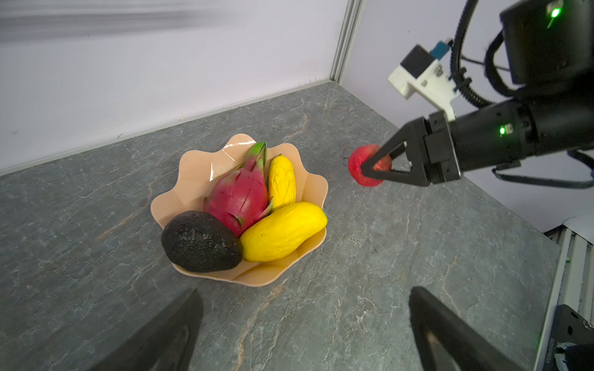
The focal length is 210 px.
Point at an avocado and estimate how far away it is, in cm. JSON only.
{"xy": [203, 246], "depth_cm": 22.7}
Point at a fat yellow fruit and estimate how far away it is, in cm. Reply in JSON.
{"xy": [277, 235], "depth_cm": 26.8}
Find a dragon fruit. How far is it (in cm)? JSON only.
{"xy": [236, 201], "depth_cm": 28.4}
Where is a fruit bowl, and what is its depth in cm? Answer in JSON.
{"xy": [203, 166], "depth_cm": 35.8}
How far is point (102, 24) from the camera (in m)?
0.341
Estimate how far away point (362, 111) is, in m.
0.636
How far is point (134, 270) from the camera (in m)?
0.291
